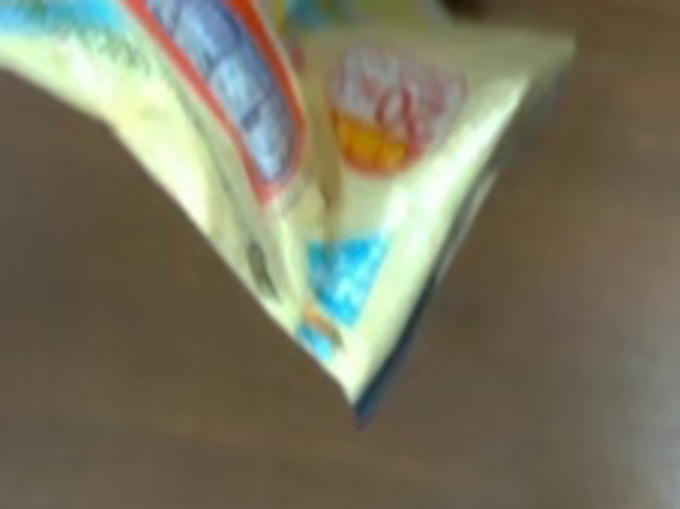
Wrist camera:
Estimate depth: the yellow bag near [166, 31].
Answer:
Approximately 260 mm.
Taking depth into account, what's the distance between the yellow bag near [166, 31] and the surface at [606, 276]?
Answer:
Approximately 158 mm.
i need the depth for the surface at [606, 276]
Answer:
Approximately 318 mm.
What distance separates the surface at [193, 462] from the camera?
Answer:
Approximately 362 mm.
